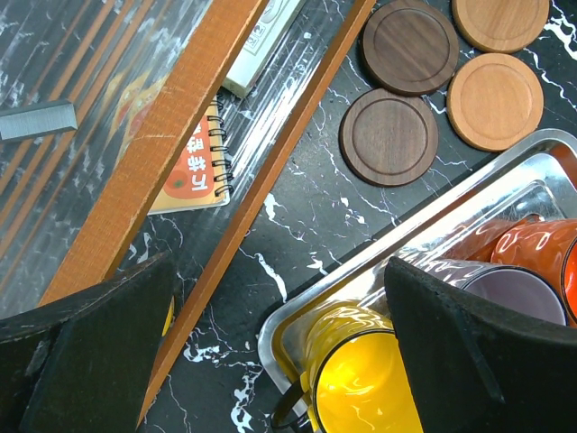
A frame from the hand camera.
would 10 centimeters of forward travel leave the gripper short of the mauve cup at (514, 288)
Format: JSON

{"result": false}

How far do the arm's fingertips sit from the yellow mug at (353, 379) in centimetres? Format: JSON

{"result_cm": 21.0}

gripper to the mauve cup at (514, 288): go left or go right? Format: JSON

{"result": "right"}

